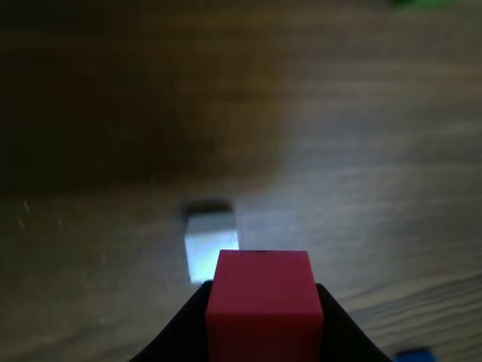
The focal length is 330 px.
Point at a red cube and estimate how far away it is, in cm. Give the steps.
Position in the image: (264, 317)
Endpoints: (208, 306), (320, 306)
Size in pixels = 320 − 208 = 112 px
True size ≈ 2.6 cm
Distance from the camera = focal length × true size / size in pixels = 330 × 2.6 / 112 = 7.7 cm
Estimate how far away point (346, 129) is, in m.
0.178
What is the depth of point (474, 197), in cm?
19.7
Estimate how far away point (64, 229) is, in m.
0.175
